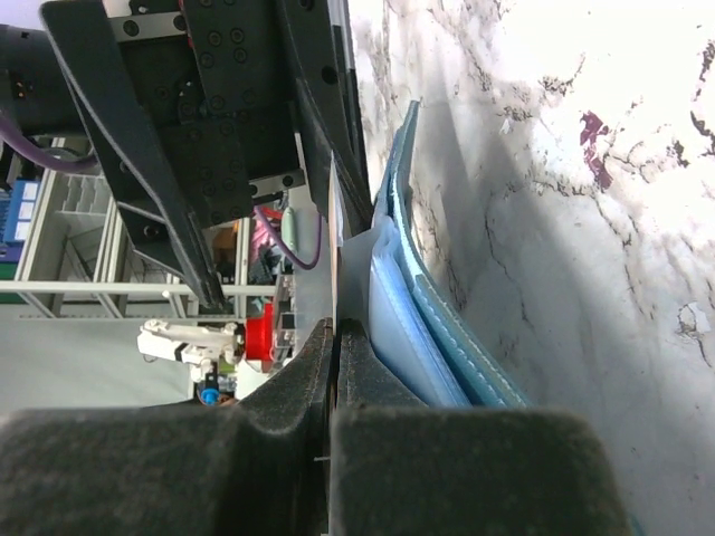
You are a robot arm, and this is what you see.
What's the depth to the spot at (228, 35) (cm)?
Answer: Close to 19.0 centimetres.
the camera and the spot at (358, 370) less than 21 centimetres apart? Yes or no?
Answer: Yes
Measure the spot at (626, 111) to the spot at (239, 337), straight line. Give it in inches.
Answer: Close to 43.5 inches.
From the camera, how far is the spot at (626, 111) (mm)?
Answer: Roughly 115 millimetres.
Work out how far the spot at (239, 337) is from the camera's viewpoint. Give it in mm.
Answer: Around 1128 millimetres.
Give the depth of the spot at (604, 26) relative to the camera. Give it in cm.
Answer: The depth is 12.2 centimetres.
